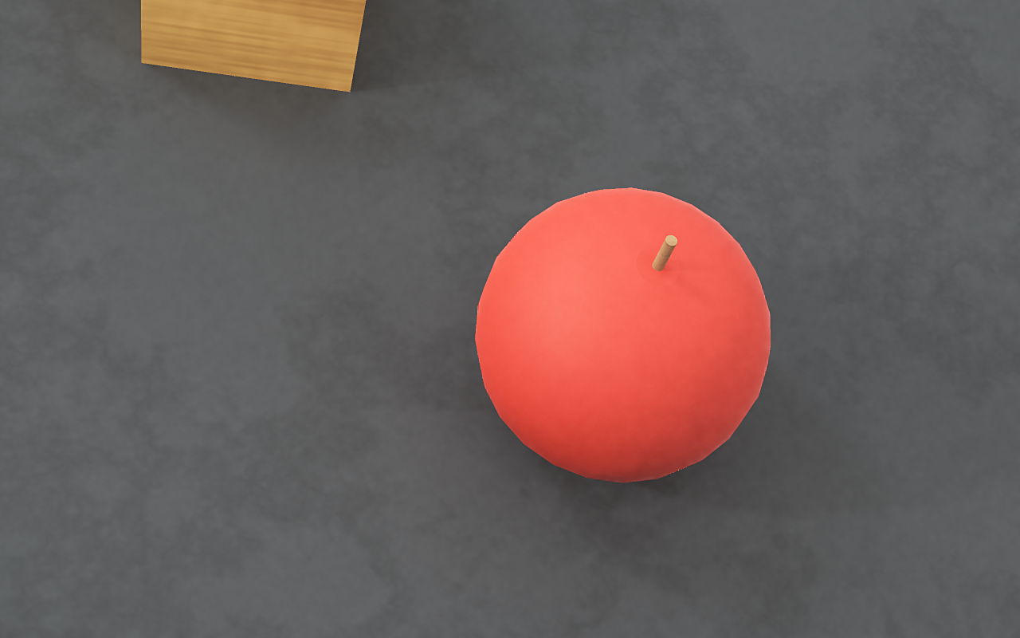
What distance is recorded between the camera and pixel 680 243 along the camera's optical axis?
1.128 feet

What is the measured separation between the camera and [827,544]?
1.257 feet

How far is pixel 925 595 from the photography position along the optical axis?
382 mm

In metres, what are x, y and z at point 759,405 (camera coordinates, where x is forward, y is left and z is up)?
(0.398, -0.060, -0.021)

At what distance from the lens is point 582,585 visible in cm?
36.6

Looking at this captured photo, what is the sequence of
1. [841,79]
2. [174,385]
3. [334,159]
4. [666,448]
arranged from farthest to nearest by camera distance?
1. [841,79]
2. [334,159]
3. [174,385]
4. [666,448]

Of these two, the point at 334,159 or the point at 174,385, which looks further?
the point at 334,159

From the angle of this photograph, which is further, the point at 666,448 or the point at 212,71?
the point at 212,71

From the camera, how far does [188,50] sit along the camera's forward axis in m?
0.41

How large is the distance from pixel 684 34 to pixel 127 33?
149 millimetres

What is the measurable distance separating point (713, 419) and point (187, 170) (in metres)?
0.14

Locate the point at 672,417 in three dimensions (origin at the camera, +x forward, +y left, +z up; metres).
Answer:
(0.339, -0.034, -0.020)

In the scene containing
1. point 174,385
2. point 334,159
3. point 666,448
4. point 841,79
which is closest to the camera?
point 666,448

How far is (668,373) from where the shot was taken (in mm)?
335

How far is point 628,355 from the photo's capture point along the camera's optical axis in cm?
33.3

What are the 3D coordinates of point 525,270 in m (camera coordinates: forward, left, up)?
(0.345, -0.003, 0.010)

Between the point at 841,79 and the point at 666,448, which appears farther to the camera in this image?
the point at 841,79

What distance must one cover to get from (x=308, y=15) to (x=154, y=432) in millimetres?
107

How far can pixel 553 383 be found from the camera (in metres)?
0.34

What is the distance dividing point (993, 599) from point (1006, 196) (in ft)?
0.39

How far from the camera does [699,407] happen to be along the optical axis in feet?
1.11

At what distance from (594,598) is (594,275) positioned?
7.7 centimetres

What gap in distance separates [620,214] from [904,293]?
0.361ft
